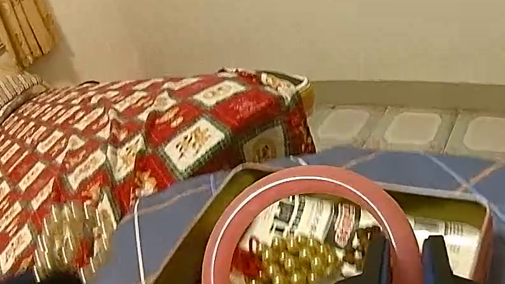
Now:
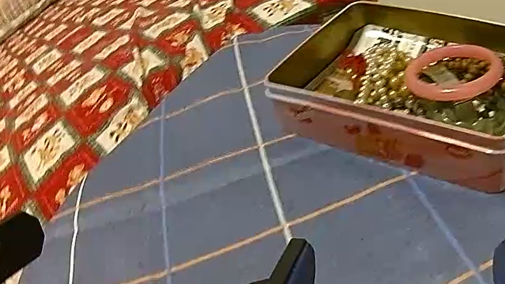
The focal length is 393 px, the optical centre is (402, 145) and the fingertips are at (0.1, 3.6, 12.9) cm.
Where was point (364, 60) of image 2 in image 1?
[255, 258]
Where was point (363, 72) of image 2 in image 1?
[254, 276]
